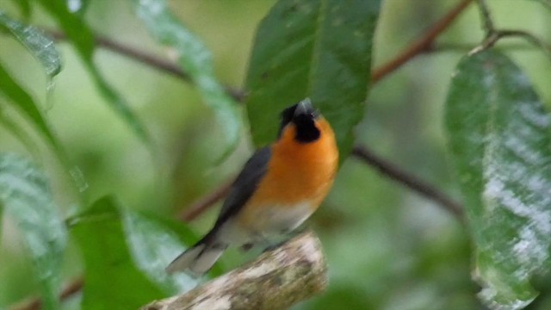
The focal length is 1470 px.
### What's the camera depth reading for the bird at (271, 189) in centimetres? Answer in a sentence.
I'd say 73.1 cm.

